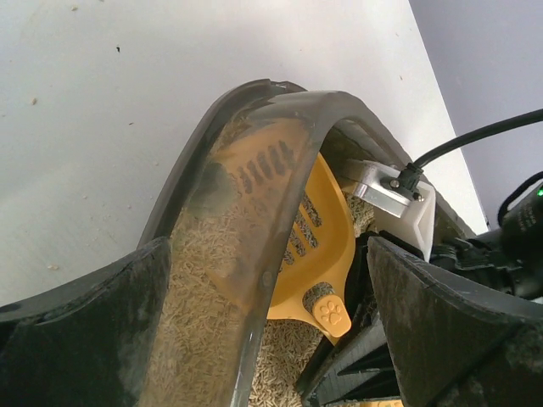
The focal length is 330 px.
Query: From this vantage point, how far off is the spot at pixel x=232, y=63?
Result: 25.8 centimetres
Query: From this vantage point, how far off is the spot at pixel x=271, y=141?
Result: 15.0 centimetres
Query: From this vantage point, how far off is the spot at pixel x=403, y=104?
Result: 42.0 centimetres
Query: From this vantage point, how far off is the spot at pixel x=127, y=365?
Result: 10.4 centimetres
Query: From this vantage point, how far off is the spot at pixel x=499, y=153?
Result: 58.4 centimetres
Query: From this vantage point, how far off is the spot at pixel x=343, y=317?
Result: 21.3 centimetres
